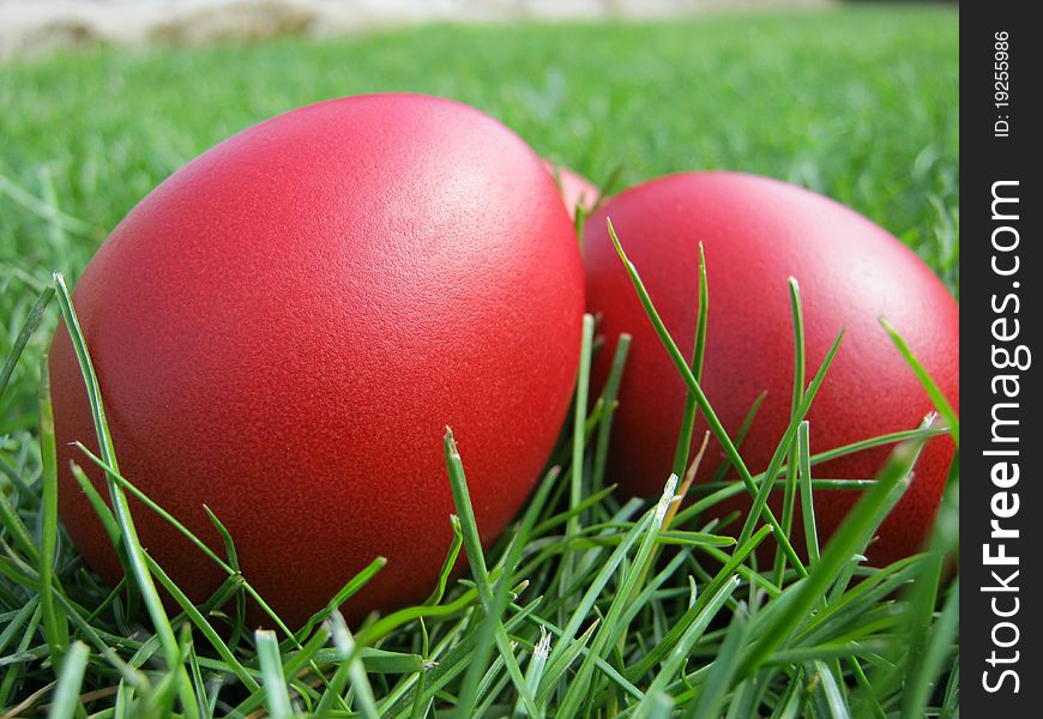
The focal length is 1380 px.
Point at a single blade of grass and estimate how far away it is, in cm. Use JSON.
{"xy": [701, 400], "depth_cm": 13.2}
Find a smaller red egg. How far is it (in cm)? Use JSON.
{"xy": [764, 334], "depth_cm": 14.7}
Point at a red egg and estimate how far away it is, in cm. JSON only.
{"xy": [327, 346], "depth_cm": 12.9}
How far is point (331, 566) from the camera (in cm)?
13.3
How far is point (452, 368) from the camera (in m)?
0.133
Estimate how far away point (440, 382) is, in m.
0.132
